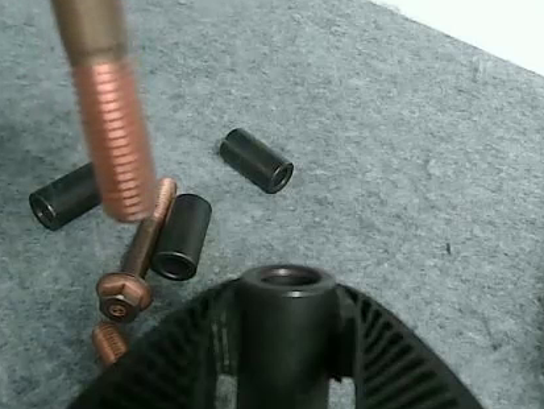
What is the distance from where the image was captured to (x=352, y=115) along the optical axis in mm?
346

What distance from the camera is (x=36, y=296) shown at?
0.231 meters

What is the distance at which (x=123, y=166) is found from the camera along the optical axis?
98 millimetres

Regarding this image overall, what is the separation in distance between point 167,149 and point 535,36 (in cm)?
28.1

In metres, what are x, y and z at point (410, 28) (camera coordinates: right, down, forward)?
(0.104, -0.133, 0.438)

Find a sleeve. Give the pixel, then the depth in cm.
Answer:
(281, 363), 11.7 cm

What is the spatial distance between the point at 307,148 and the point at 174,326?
0.219 meters

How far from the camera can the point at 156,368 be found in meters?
0.097

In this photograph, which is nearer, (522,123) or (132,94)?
(132,94)

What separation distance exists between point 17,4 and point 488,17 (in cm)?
31.6

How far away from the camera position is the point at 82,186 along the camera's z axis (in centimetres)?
25.5

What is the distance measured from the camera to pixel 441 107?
0.367 m

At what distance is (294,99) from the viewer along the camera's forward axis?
348 millimetres

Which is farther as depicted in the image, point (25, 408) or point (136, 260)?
point (136, 260)

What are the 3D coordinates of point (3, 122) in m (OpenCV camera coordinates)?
(-0.128, -0.040, 0.295)

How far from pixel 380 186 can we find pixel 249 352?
0.650ft

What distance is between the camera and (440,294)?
0.846 ft

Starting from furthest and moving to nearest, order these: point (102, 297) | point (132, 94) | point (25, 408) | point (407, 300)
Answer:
point (407, 300) > point (102, 297) > point (25, 408) > point (132, 94)
